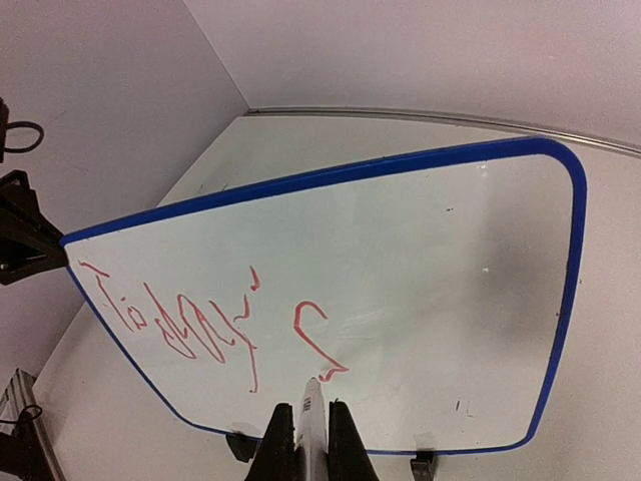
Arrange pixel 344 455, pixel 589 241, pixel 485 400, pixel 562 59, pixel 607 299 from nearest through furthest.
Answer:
pixel 344 455 → pixel 485 400 → pixel 607 299 → pixel 589 241 → pixel 562 59

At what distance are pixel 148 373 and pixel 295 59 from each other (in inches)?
21.17

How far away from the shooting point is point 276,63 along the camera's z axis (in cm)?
58.5

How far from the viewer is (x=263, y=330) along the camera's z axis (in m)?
0.176

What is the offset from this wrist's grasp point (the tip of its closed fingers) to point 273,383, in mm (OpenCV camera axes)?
(-26, 36, 108)

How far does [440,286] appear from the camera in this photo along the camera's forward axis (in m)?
0.132

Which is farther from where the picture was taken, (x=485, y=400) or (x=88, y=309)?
(x=88, y=309)

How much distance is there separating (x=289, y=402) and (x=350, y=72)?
0.495 meters

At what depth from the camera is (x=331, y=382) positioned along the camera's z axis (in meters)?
0.185

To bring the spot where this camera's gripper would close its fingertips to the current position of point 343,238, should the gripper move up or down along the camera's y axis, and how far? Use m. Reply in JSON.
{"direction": "up", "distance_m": 0.053}

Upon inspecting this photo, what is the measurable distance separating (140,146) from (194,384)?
506 mm

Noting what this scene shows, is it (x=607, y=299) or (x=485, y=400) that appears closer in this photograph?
(x=485, y=400)

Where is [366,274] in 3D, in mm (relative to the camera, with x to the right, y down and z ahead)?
(22, 13, 139)

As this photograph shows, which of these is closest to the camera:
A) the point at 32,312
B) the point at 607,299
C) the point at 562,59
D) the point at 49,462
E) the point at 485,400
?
the point at 485,400

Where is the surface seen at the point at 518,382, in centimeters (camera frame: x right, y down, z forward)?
(10.7, 7.3, 14.8)

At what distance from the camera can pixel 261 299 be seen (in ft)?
0.535

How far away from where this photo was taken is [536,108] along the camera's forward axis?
0.368 metres

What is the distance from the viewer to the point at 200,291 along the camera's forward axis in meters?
0.174

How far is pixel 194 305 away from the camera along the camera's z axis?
7.16 inches

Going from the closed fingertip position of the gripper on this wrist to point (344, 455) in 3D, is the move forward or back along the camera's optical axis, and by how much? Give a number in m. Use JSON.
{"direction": "back", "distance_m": 0.027}

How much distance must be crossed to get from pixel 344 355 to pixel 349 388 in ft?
0.097

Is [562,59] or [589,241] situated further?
[562,59]

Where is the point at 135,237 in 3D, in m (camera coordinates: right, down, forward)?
(-0.093, -0.003, 0.167)

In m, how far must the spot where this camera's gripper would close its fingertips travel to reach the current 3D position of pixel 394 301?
0.064

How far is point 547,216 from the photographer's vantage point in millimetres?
104

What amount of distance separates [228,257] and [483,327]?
0.389 ft

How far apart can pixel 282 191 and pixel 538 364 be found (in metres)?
0.146
